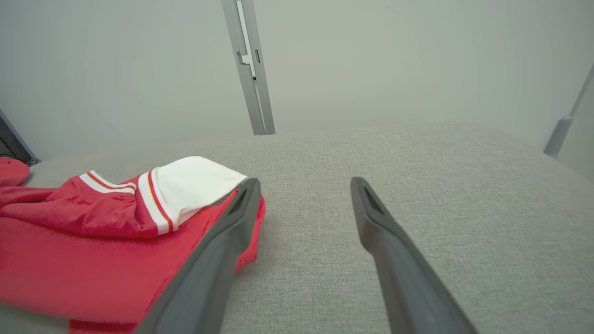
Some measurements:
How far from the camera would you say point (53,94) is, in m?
0.745
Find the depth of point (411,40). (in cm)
59.7
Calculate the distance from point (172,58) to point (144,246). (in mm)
635
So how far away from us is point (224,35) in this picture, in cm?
62.5
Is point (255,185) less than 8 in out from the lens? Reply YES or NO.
YES
